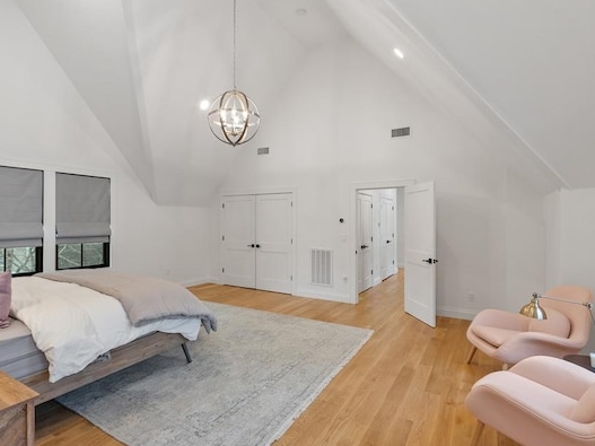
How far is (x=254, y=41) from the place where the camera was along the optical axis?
508 cm

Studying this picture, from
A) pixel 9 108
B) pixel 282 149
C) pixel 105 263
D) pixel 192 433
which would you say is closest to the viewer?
pixel 192 433

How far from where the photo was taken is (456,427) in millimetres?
2485

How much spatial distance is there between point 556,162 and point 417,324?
2581 millimetres

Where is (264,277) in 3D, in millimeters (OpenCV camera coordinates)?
(-648, 1045, 6654)

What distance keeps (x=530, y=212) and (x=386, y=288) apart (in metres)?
3.06

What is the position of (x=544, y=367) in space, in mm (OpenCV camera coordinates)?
(1553, 912, 2307)

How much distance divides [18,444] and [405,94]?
220 inches

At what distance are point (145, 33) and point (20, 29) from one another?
1.77 metres

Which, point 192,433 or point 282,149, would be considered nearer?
point 192,433

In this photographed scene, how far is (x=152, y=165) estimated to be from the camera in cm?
536

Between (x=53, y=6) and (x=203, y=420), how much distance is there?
15.4ft

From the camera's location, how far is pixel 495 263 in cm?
478

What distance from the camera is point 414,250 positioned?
16.6ft

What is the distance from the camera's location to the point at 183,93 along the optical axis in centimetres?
477

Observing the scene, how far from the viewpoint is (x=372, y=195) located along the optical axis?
703 cm

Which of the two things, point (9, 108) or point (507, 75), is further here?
point (9, 108)

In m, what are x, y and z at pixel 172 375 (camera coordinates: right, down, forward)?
(-1.12, 1.35, 3.01)

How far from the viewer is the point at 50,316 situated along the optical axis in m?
2.24

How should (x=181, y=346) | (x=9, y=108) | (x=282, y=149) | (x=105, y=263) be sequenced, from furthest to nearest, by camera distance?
(x=282, y=149)
(x=105, y=263)
(x=9, y=108)
(x=181, y=346)

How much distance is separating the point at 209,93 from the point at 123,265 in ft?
10.3

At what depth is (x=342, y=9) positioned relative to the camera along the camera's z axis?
3934 mm

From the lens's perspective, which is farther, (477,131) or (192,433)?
(477,131)
